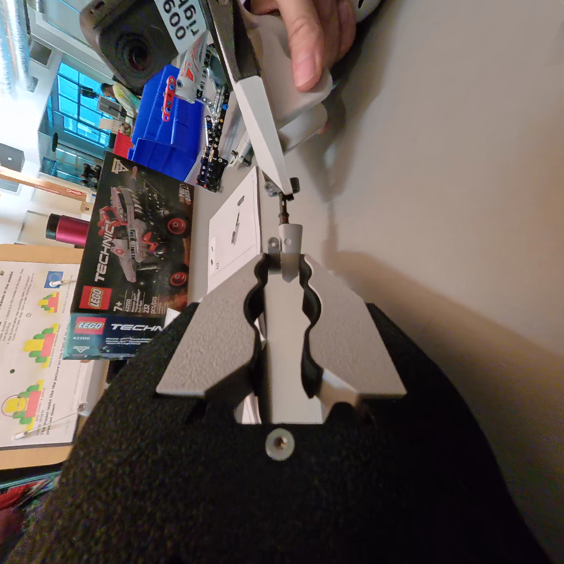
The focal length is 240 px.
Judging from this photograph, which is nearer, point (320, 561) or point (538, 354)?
point (320, 561)

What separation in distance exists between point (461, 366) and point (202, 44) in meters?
0.399

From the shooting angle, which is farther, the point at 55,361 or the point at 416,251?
the point at 55,361

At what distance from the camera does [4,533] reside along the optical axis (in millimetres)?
1209

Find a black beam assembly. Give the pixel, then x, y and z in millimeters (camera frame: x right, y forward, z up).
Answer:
(213,158), at (-96, 333, 173)

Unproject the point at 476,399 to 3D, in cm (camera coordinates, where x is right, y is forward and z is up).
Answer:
(7.8, 9.4, -4.7)

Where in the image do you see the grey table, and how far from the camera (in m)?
[442, 213], 0.114 m

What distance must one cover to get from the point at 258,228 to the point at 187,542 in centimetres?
22.6

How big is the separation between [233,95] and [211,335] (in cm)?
42.6

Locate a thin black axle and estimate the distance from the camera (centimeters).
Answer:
(283, 210), 15.4 centimeters

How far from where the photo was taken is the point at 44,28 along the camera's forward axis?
471.2 cm

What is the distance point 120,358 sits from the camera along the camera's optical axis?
1.184ft

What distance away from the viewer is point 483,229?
0.333 feet

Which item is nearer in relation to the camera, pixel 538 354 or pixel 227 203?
pixel 538 354

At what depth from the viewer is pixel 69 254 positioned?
1.411 ft

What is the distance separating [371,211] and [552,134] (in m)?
0.074

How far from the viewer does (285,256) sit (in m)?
0.147

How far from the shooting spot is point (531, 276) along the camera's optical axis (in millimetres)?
88

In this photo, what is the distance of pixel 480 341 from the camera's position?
0.096 metres

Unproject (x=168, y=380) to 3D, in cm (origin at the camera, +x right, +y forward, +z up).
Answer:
(-3.2, 6.7, -2.8)
